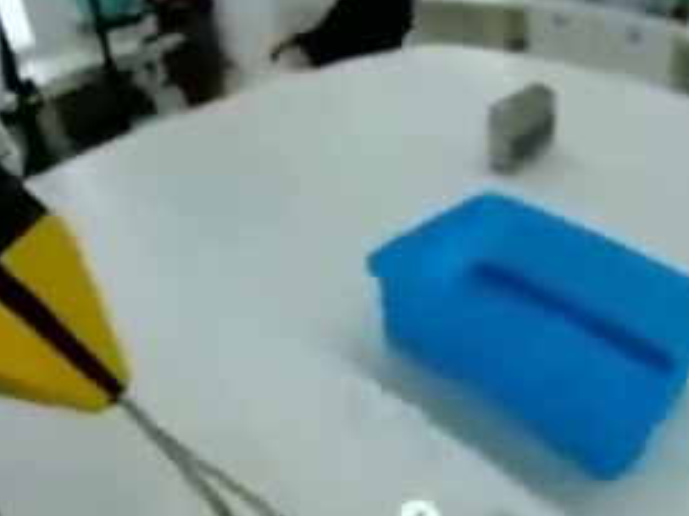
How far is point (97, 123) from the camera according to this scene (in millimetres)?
2361

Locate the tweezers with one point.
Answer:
(217, 484)

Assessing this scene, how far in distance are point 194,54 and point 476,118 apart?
2015mm

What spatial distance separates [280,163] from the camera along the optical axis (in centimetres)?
57.8

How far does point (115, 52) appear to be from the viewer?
1.925 metres

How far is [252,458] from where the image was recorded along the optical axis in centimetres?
24.7

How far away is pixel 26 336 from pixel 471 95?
29.77 inches

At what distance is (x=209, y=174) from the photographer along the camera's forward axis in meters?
0.573

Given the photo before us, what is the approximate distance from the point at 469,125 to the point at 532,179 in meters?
0.168

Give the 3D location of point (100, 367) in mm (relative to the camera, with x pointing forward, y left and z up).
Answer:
(119, 59, -25)

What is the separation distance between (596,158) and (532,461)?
423 millimetres

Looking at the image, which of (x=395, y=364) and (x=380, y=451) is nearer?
(x=380, y=451)

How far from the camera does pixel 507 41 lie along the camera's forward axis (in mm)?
3279

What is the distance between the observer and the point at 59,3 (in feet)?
11.200

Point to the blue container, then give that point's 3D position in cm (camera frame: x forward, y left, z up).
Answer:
(547, 326), at (30.9, -12.4, -3.8)

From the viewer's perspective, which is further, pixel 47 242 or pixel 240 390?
pixel 240 390

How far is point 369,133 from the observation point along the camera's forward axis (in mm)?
638

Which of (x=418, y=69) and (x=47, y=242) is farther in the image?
(x=418, y=69)

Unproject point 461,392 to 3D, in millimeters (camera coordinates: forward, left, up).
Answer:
(277, -63, -70)
